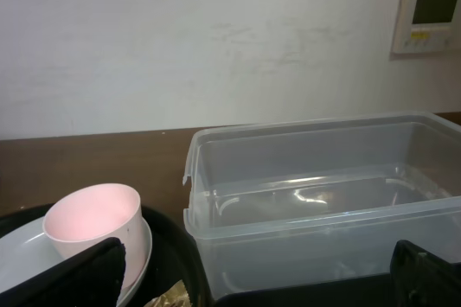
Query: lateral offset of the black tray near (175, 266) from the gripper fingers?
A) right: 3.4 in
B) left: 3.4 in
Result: B) left: 3.4 in
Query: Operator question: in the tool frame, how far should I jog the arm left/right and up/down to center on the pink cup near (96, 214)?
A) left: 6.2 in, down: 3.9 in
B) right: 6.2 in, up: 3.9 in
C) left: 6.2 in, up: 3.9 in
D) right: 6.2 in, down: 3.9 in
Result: A) left: 6.2 in, down: 3.9 in
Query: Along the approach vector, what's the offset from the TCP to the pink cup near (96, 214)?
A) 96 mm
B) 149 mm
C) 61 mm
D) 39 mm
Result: B) 149 mm
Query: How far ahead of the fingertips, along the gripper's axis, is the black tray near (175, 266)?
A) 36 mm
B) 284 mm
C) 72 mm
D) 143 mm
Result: D) 143 mm
